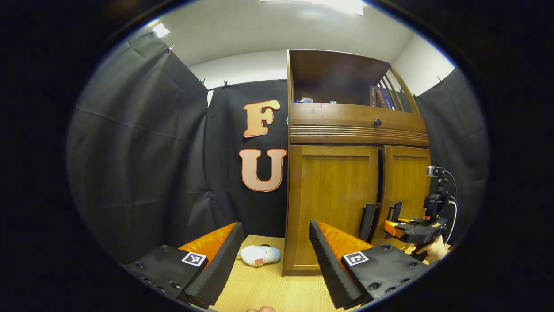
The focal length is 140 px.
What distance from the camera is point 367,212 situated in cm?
28.9

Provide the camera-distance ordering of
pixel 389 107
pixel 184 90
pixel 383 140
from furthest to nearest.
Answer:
pixel 184 90 → pixel 389 107 → pixel 383 140

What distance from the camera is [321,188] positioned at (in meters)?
0.333

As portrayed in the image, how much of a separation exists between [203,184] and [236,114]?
569mm

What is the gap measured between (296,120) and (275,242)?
0.770m

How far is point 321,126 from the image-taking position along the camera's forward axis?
349 millimetres

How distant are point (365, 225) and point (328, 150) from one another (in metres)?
0.264

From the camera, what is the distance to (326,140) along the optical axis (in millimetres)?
341

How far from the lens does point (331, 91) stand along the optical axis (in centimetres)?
70.0

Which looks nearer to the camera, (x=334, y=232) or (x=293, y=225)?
(x=334, y=232)

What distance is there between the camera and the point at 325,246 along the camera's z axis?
8.3 centimetres

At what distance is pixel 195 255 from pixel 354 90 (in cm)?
96.4

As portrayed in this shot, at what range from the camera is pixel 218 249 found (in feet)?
0.253

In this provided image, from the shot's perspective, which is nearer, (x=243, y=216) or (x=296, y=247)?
(x=296, y=247)

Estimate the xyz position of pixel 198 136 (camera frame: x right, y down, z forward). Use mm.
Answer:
(-520, -153, 832)

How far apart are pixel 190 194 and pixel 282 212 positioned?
570 millimetres

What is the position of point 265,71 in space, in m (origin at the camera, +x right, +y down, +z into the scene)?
(-0.097, -0.863, 1.053)

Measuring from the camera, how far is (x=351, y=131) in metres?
0.336

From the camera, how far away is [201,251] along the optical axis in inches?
2.71

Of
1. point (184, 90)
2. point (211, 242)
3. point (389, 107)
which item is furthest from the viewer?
point (184, 90)

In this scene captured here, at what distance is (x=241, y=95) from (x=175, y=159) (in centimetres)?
67.8

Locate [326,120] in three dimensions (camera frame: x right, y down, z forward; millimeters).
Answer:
(133, -107, 350)

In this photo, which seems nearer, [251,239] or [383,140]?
[383,140]
